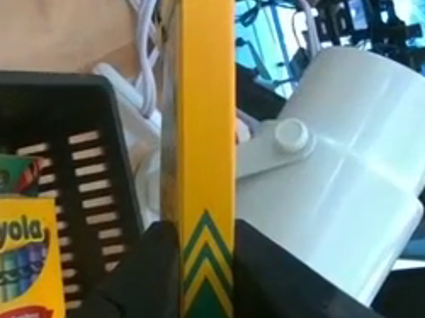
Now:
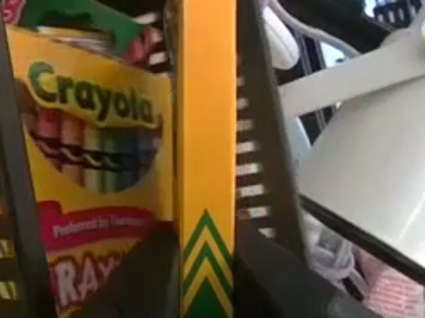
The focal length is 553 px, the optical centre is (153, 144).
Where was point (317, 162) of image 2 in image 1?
hidden
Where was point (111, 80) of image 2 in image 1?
[6, 213]
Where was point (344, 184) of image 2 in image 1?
hidden
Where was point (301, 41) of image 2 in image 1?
hidden
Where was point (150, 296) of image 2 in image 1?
on the gripper
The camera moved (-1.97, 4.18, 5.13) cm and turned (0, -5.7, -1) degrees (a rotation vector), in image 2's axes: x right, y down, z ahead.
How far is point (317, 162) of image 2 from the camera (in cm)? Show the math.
Match in image 1: hidden, so can't triangulate
Depth ≈ 25.7 cm
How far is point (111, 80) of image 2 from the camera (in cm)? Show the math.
Match in image 1: (6, 213)
Lens distortion: small
Corrected for the turn = (6, 213) rotated by (0, 5.7, 1) degrees = (62, 209)
Shift in y = 209 - 80 = 129 px
Pixels from centre = 209 - 144 = 65 px
Depth = (focal length · move down - pixels from centre · move ahead) / shift = (553 · 4.18 - 65 · 5.13) / 129 = (2311.54 - 333.45) / 129 = 1978.09 / 129 = 15.3 cm
